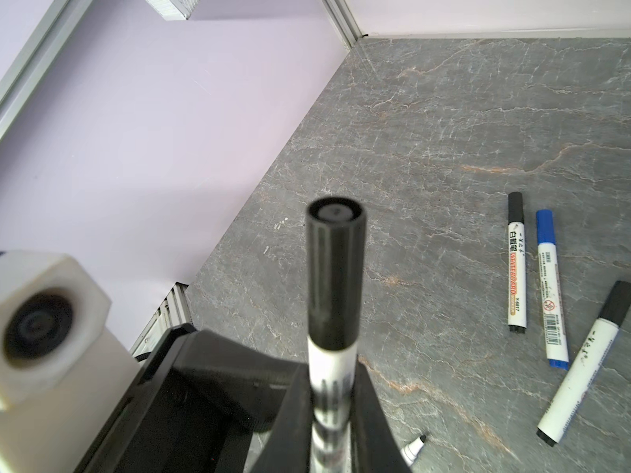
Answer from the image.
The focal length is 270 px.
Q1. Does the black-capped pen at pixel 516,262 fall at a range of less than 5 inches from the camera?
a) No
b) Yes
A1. a)

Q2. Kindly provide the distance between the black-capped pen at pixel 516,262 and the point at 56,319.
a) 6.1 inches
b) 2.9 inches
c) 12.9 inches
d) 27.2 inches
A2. c)

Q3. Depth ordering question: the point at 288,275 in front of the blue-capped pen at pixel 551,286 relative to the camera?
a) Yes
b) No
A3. b)

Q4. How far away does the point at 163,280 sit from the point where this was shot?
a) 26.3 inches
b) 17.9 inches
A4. a)

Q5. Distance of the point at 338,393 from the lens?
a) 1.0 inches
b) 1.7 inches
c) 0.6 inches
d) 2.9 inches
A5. d)

